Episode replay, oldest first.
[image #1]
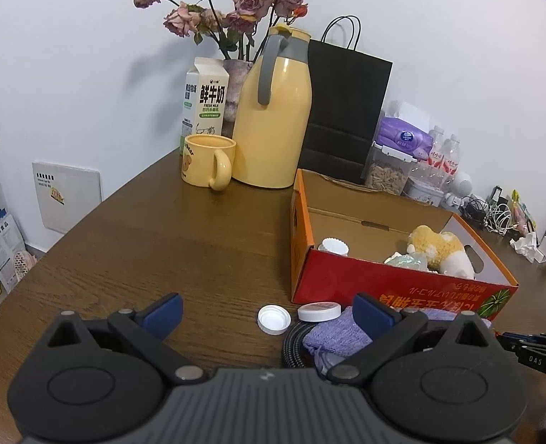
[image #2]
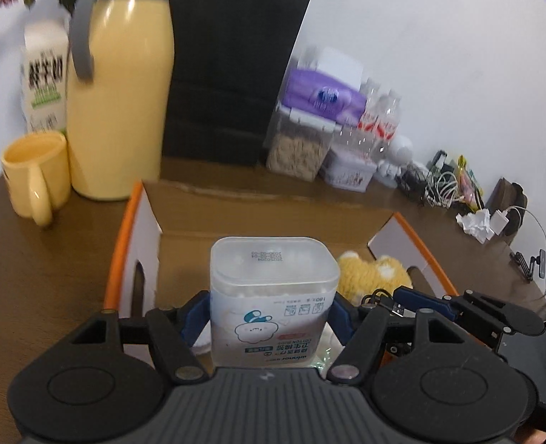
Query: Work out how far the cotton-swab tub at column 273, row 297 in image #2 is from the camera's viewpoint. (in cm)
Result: I'd estimate 10.9 centimetres.
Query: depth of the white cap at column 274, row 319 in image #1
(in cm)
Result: Somewhere near 23.1 centimetres.
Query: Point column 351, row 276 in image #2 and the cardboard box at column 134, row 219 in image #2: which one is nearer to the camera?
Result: The cardboard box at column 134, row 219 in image #2, it seems.
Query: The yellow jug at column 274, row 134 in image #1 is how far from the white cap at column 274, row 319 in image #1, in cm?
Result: Around 33.1 centimetres.
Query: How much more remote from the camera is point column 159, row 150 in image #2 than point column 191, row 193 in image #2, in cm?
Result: 7.5 centimetres behind.
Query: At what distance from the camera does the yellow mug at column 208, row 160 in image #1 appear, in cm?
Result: About 43.0 centimetres from the camera.
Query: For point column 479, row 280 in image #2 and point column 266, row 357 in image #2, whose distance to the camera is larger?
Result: Point column 479, row 280 in image #2.
